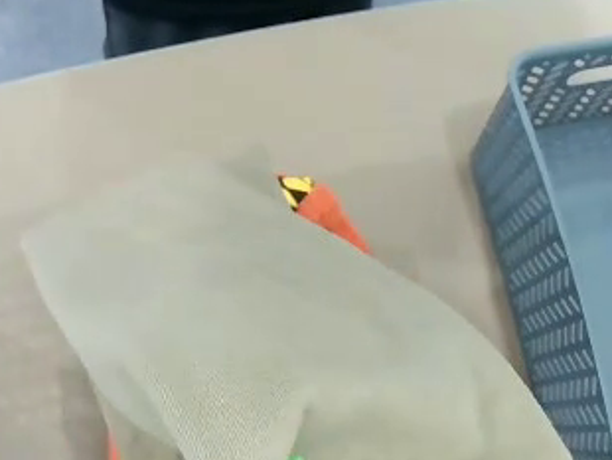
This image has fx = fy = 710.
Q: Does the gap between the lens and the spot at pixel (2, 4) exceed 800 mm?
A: yes
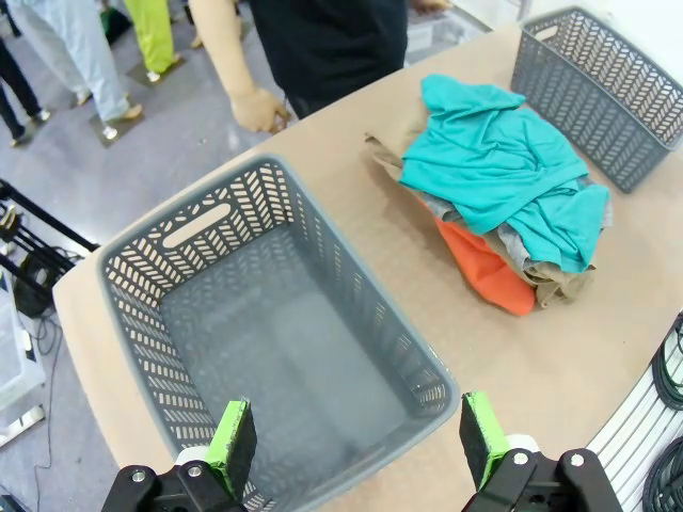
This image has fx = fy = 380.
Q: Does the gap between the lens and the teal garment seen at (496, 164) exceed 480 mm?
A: no
